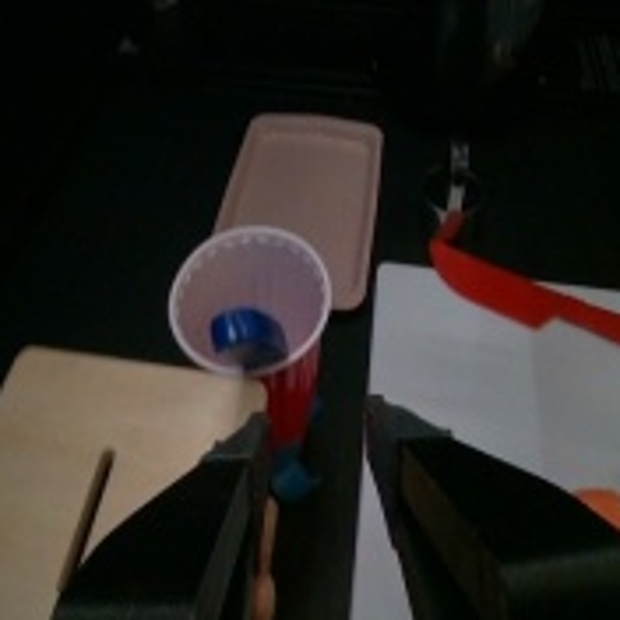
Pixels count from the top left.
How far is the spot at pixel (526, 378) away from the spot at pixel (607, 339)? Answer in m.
0.077
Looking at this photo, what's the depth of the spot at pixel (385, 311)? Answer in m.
0.455
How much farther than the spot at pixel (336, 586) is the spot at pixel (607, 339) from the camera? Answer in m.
0.086
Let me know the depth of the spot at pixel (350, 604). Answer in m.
0.335
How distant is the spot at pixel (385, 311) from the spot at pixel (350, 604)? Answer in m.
0.184
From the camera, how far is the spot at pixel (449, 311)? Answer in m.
0.451
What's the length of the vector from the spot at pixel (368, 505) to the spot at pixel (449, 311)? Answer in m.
0.148
